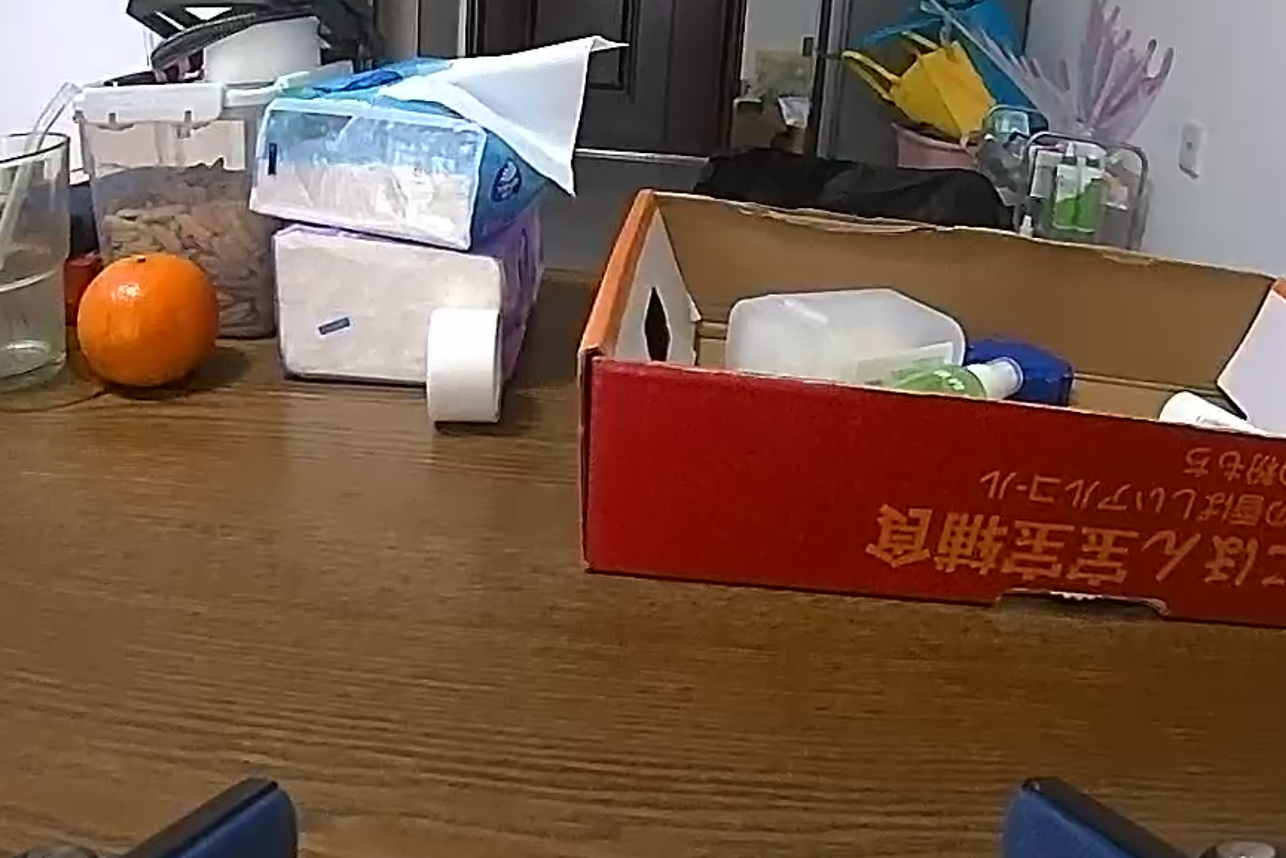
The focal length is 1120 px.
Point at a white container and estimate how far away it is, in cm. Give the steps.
Position in the image: (836, 332)
Edge pixels: (727, 336), (964, 336)
Size in pixels = 964 - 727 = 237 px
Actual size ≈ 10.2 cm
Depth = focal length · actual size / size in pixels = 1120 · 10.2 / 237 = 48.2 cm
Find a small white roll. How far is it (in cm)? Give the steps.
Position in the image: (464, 339)
Edge pixels: (464, 308), (464, 423)
Size in pixels = 423 - 308 = 115 px
Actual size ≈ 4.4 cm
Depth = focal length · actual size / size in pixels = 1120 · 4.4 / 115 = 42.9 cm
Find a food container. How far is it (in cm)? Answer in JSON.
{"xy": [167, 152], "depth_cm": 46.3}
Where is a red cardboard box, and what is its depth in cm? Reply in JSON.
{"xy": [712, 473], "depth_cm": 32.4}
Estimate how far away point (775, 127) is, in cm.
412.8
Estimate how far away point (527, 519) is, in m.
0.375
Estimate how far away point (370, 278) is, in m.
0.441
